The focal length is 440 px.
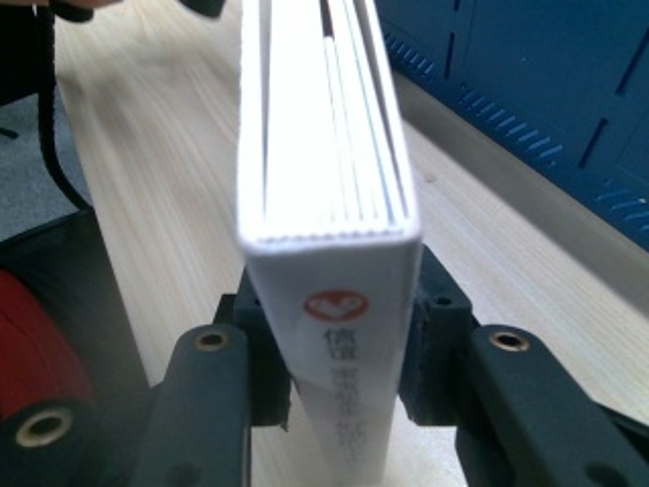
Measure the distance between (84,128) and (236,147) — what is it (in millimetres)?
109

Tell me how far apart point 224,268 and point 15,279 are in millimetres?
194

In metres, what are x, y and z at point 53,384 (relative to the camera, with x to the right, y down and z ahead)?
(-0.150, 0.078, 0.234)

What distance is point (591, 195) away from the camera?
0.190 meters

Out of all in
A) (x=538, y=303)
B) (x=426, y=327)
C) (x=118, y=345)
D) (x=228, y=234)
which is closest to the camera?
(x=426, y=327)

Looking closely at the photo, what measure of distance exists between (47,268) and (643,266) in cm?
34.3

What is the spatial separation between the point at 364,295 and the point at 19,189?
5.884 ft

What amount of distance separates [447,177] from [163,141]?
161mm

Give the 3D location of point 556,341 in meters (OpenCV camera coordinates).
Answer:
(0.083, 0.035, 0.162)

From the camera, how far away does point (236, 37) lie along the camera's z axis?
314 millimetres

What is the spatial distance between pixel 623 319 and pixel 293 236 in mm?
166

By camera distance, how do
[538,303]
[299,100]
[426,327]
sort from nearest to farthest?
[299,100], [426,327], [538,303]

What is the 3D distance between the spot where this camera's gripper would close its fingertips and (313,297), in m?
0.063

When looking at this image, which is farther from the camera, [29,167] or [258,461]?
[29,167]

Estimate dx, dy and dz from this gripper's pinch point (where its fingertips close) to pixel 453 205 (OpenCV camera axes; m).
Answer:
(0.056, -0.026, 0.091)

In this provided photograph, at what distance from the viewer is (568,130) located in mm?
183

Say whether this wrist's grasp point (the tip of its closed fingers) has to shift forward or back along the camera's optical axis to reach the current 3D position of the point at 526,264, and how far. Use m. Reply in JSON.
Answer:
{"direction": "forward", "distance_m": 0.069}

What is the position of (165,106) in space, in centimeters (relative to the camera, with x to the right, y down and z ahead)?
(-10.2, -8.8, 27.5)

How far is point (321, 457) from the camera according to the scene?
14.6cm

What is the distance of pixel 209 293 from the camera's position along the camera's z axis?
7.42 inches

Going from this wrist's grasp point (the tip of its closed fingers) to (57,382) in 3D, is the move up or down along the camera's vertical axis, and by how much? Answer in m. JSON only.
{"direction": "down", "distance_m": 0.069}

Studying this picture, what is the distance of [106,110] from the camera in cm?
27.9

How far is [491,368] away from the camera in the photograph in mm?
66

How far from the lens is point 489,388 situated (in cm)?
6.4

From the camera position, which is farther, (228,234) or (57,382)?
(57,382)

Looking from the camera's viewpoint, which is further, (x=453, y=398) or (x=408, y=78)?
(x=408, y=78)

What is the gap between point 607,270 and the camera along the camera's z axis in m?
0.177
